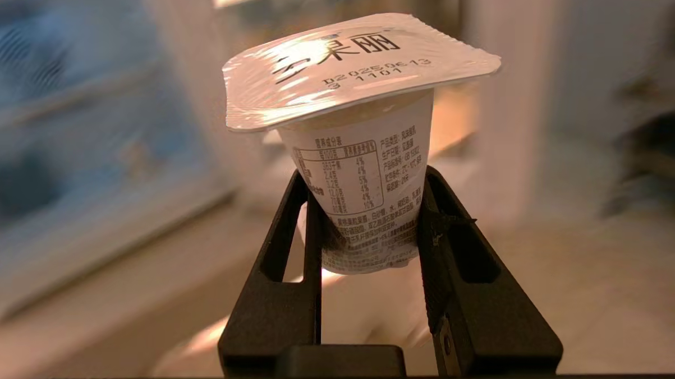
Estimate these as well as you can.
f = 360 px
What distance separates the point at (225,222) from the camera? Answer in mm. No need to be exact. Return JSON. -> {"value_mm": 524}
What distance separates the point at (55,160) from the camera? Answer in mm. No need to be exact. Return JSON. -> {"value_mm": 573}
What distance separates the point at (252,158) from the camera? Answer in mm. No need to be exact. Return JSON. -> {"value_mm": 478}
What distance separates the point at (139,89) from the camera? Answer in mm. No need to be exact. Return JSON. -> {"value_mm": 612}
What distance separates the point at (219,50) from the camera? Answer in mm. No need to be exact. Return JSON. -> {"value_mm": 405}
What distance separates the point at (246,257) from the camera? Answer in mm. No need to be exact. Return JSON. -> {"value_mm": 473}
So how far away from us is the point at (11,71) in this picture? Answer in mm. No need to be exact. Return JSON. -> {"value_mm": 523}
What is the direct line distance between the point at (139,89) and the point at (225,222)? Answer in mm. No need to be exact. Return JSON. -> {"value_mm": 291}
